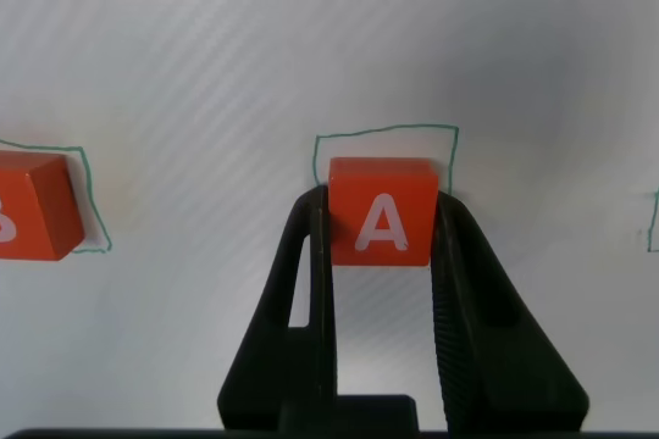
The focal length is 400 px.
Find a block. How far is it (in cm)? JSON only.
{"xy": [21, 220], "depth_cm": 11.0}
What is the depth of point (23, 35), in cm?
10.3
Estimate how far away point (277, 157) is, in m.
0.12
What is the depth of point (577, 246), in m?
0.13
